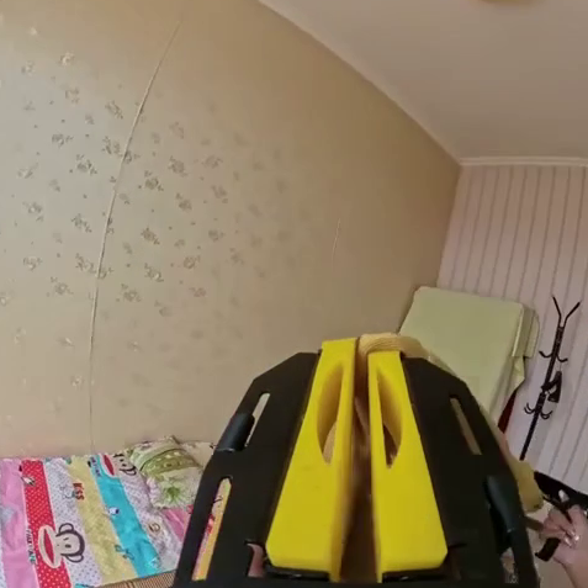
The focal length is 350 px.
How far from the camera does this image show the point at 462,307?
7.631 feet

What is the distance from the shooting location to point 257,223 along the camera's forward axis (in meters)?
1.843

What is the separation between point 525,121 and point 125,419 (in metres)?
2.993

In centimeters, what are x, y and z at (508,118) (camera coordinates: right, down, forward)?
(138.8, -127.2, 194.2)

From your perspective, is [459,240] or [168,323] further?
[459,240]

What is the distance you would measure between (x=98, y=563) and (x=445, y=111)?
3.052 m

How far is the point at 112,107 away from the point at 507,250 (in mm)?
2701

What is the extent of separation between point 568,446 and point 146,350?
278.7cm

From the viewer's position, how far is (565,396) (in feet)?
6.135

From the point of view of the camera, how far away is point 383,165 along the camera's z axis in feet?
7.443

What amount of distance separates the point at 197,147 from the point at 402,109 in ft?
4.983

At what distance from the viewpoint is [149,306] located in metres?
1.587

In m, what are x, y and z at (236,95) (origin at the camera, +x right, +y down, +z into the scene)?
(-0.328, -1.011, 1.652)

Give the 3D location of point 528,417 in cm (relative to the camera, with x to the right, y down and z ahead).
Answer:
(169.2, 87.1, 202.0)

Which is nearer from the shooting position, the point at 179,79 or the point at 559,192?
the point at 179,79

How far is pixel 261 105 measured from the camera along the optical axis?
5.700ft

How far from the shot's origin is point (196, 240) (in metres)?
1.679

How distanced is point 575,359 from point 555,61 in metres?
1.946

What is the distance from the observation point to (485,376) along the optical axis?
6.721 feet

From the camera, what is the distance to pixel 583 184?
197.3 cm

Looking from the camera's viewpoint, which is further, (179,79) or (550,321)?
(550,321)
